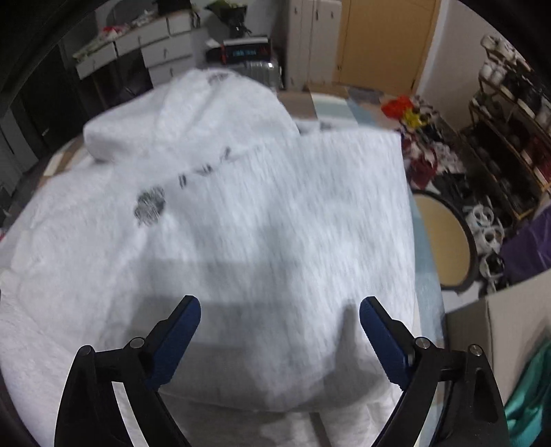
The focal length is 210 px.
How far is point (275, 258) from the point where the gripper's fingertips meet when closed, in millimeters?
25

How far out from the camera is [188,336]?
8.8 centimetres

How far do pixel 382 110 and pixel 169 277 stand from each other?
5.039ft

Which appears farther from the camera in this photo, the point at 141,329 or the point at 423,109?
the point at 423,109

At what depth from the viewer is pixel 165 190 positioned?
159 millimetres

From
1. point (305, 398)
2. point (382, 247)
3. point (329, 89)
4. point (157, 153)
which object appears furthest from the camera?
point (329, 89)

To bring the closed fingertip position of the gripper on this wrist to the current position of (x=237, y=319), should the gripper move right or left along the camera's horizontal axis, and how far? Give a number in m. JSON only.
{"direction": "left", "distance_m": 0.028}

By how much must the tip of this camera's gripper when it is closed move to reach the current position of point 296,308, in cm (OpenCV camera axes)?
(0.7, 0.3, -1.2)

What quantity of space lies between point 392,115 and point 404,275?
1.404m

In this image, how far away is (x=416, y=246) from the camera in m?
0.165

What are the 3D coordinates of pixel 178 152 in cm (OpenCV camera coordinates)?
(-9.9, -8.2, 17.3)

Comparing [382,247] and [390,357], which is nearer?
[390,357]

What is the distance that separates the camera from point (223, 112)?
18.8 centimetres

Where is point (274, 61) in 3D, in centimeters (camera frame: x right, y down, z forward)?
(-3.9, -84.9, 75.0)

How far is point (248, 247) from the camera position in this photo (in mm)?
137

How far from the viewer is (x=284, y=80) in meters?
0.962

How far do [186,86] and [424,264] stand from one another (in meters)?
0.344

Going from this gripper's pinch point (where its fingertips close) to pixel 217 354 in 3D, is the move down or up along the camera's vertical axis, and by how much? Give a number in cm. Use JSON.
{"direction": "down", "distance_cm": 3.2}

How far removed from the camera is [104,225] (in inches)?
5.87

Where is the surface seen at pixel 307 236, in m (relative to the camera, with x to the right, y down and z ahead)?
(0.015, -0.001, 0.130)

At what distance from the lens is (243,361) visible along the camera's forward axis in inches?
4.18

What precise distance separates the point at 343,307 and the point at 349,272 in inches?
0.83

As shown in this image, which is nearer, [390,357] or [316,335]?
[390,357]

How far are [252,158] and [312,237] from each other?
78 millimetres

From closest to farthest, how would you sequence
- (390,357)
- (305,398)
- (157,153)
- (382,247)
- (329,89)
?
(390,357)
(305,398)
(382,247)
(157,153)
(329,89)

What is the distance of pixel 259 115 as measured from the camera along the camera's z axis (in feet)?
0.628

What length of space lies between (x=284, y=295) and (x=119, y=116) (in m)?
0.290
